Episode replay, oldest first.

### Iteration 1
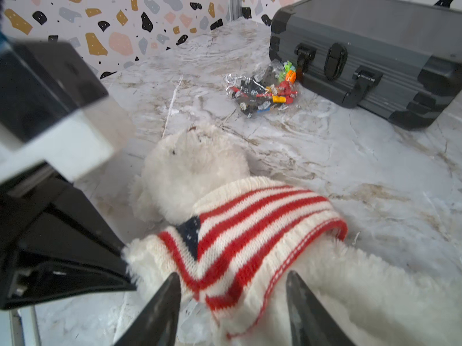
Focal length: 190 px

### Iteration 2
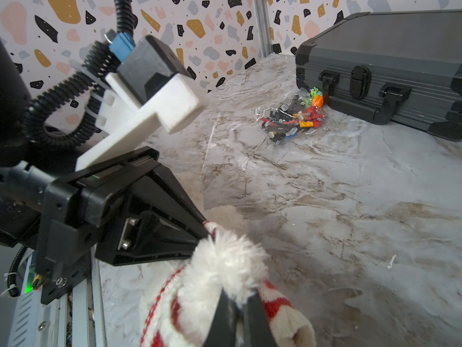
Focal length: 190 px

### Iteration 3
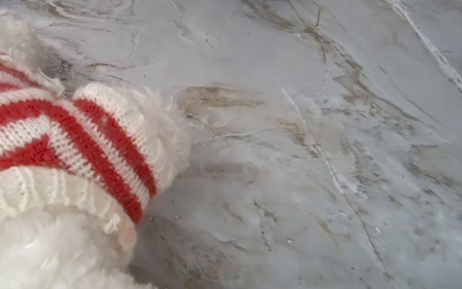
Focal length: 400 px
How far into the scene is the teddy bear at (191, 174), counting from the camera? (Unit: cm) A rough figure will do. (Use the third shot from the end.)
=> 19 cm
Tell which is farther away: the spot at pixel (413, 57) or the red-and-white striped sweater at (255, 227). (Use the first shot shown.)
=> the spot at pixel (413, 57)
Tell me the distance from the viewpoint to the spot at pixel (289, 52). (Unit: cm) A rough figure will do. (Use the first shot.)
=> 40 cm
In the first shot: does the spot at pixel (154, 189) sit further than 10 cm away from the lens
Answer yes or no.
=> yes
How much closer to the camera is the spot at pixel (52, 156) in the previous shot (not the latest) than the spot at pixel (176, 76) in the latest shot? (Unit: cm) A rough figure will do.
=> 17 cm
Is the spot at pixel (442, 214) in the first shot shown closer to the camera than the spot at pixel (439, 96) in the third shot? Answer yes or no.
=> yes
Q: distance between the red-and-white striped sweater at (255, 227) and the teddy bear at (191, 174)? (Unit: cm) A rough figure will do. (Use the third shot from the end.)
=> 9 cm
